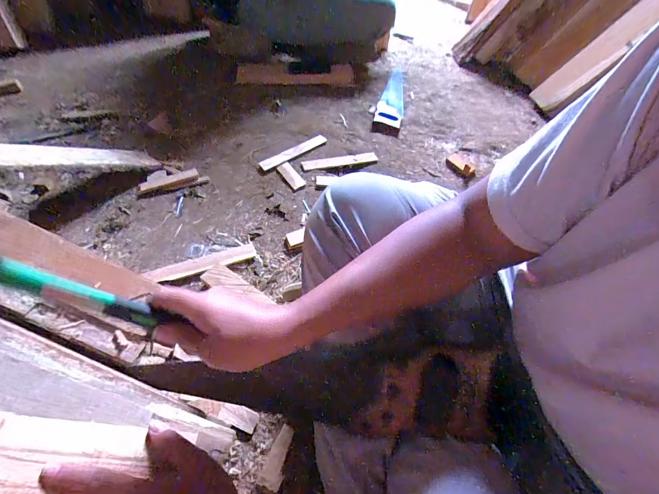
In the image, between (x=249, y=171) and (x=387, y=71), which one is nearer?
(x=249, y=171)

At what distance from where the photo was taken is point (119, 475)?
0.306 metres

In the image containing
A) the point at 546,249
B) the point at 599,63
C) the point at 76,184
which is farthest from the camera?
the point at 599,63

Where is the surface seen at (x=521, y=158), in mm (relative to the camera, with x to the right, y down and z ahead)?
(180, -82, 291)

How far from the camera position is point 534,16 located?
1.130 metres

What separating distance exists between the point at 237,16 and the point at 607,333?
0.898 meters

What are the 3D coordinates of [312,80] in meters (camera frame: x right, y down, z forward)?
(-0.059, -0.564, 1.054)

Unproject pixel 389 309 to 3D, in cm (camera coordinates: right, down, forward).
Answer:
(7.3, 7.5, 37.4)

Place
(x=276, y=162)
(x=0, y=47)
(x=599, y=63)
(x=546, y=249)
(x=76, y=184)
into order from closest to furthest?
(x=546, y=249) → (x=76, y=184) → (x=276, y=162) → (x=599, y=63) → (x=0, y=47)

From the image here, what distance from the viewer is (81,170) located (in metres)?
0.674

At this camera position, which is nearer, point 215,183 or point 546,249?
point 546,249

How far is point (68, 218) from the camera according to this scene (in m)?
0.667

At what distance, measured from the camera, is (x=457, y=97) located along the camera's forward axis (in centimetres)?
108.7

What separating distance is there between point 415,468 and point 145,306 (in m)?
0.329

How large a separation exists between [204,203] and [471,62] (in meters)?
1.179

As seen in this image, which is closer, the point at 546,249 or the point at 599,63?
the point at 546,249

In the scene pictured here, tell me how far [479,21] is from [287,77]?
80.5 centimetres

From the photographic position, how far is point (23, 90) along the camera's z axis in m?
0.916

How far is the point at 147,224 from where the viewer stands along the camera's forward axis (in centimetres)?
69.8

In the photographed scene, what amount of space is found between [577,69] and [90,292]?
1.364m

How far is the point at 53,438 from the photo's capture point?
31.3cm

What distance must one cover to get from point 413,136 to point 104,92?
2.928ft

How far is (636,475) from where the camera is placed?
0.733ft
